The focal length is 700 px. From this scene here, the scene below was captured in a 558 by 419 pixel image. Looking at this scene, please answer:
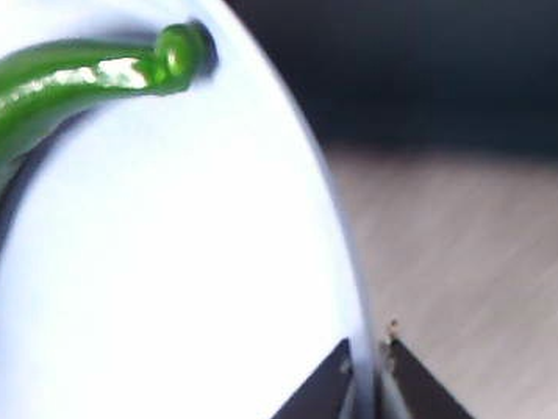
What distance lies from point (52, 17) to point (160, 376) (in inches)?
3.37

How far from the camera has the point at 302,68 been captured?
0.274 metres

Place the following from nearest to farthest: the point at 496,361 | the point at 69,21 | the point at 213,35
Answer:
1. the point at 213,35
2. the point at 69,21
3. the point at 496,361

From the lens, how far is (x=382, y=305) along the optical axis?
0.252m

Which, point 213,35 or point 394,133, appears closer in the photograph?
point 213,35

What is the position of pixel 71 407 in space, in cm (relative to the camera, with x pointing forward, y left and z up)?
(18.7, 5.2, -5.0)

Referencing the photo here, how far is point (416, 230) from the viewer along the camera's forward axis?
24.6 centimetres

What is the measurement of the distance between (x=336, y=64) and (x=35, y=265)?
132 mm

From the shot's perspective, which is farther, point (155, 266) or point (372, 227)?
point (372, 227)

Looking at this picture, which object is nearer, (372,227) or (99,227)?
(99,227)

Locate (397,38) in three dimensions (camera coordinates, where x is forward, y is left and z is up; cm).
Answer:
(25.2, -4.3, 6.2)

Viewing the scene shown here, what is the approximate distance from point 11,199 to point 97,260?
3.1cm

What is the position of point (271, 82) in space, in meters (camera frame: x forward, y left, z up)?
(0.116, 0.001, 0.021)

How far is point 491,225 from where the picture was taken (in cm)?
23.1

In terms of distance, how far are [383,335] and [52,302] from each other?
11.6cm

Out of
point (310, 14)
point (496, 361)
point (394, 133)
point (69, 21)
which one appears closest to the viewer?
point (69, 21)

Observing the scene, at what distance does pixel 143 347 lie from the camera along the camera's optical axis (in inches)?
6.83

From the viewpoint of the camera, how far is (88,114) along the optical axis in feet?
0.569

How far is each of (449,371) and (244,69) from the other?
0.465 ft

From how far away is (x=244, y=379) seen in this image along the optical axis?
6.16 inches

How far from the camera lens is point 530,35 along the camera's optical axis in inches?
8.83

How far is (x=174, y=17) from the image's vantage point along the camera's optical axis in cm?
15.0

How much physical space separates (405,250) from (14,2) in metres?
0.144
